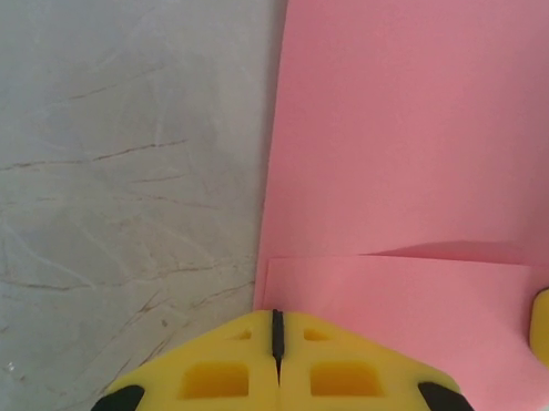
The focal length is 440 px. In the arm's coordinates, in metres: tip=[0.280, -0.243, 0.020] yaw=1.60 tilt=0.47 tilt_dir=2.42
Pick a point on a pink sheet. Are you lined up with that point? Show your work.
Pink sheet: pixel (455, 119)
Going straight down, the gripper lands at: (273, 330)
Offset right in the image ≈ 0.043 m
Offset up in the image ≈ 0.046 m
Image right, in the arm's axes = (cos(yaw), sin(yaw)) = (cos(1.60), sin(1.60)) = (-0.029, 1.000)
Image up, in the arm's axes = (-sin(yaw), cos(yaw)) = (-1.000, -0.029)
Move = offset right × image right + offset up × image up = 0.043 × (-0.029, 1.000) + 0.046 × (-1.000, -0.029) = (-0.047, 0.042) m
Goal = tip + move = (0.280, -0.243) + (-0.047, 0.042) = (0.233, -0.201) m
Distance to move = √((-0.047)² + 0.042²) = 0.063 m
Lined up (within 0.02 m)? 0.063 ≥ 0.02, so no
